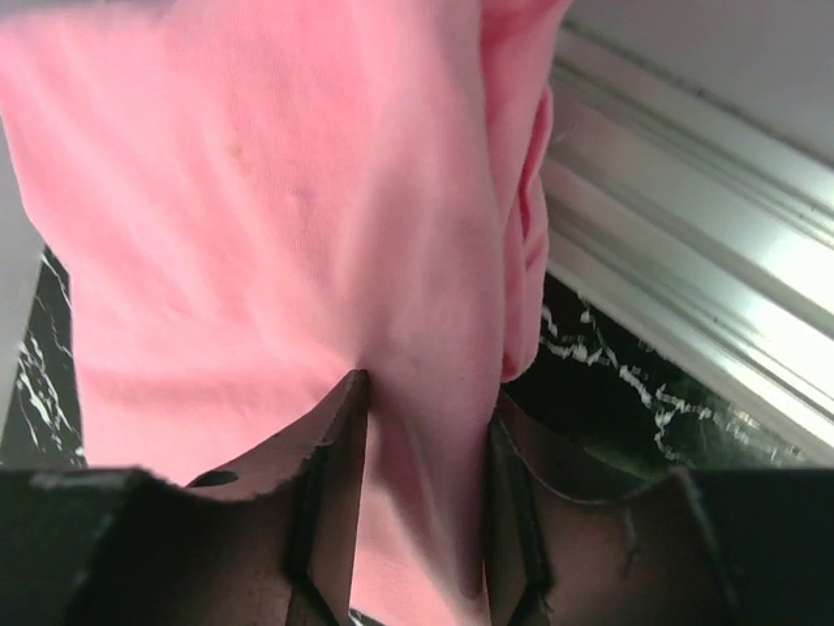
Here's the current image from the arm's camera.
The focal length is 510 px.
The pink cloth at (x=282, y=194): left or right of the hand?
left

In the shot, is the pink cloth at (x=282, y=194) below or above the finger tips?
above

